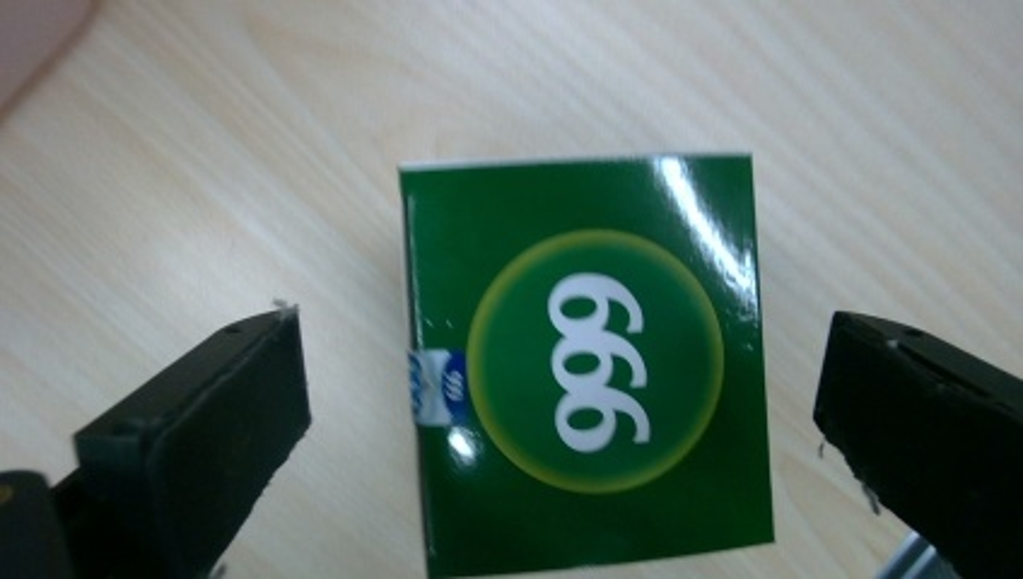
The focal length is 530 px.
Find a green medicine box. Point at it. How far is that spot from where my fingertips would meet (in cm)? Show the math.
Where the fingertips would meet: at (552, 319), depth ≈ 11.2 cm
Green medicine box: at (587, 355), depth ≈ 10.8 cm
Forward = object depth − fingertip depth = 10.8 − 11.2 = -0.4 cm
Right of the fingertips ≈ 0.7 cm
Down from the fingertips ≈ 0.7 cm
Straight-line distance = √(forward² + right² + down²) = √((-0.4)² + 0.7² + 0.7²) = 1.1 cm
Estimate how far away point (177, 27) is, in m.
0.17
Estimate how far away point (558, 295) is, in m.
0.11
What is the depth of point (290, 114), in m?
0.18
